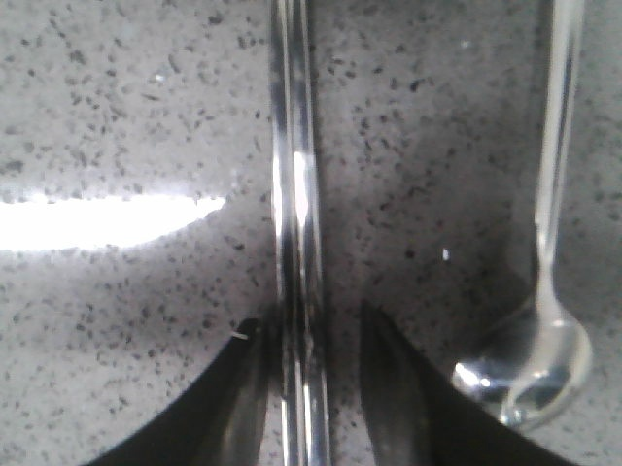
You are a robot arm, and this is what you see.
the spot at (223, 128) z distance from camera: 11 centimeters.
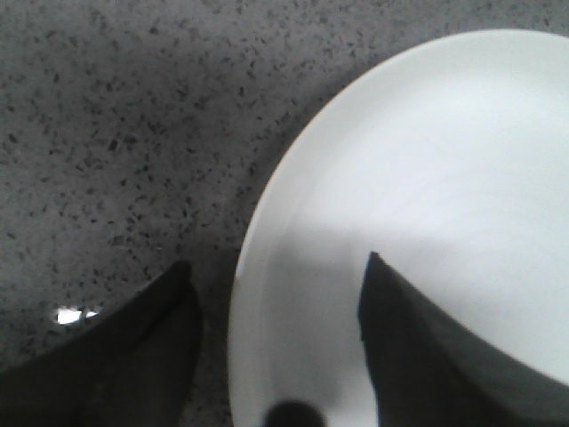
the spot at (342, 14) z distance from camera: 15 centimeters.
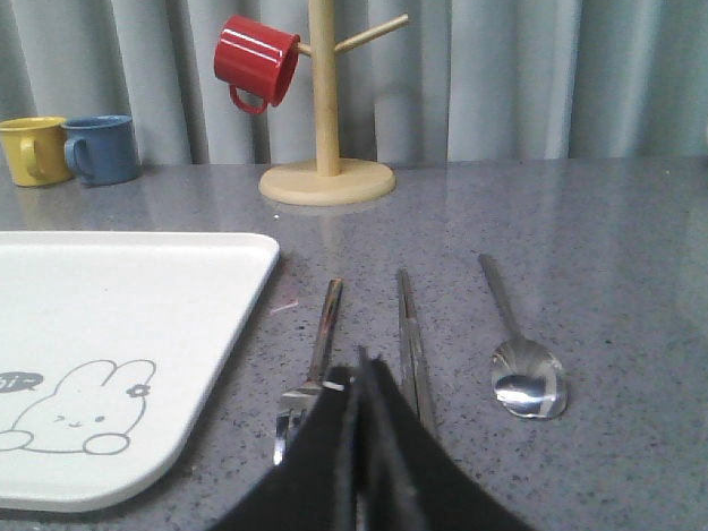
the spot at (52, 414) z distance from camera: 27 centimeters.
